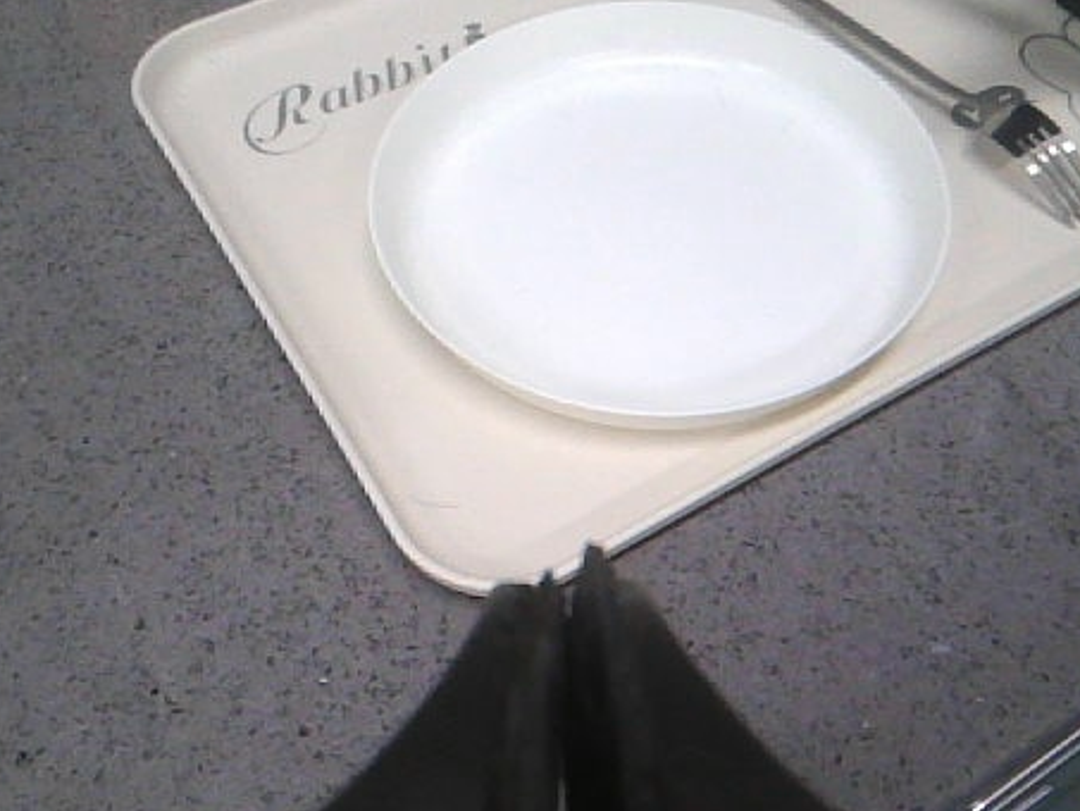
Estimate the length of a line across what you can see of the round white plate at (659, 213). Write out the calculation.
Actual size ~ 18.1 cm
Opposite edges: (370, 214), (947, 214)
Apparent size = 947 - 370 = 577 px
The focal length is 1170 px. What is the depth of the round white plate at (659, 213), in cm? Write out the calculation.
Distance = focal length * actual size / apparent size = 1170 * 18.1 / 577 = 36.7 cm
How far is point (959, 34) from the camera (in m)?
0.442
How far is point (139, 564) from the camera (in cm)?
31.9
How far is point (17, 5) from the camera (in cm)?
46.3
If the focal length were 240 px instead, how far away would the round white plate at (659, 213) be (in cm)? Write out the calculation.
Distance = focal length * actual size / apparent size = 240 * 18.1 / 577 = 7.5 cm
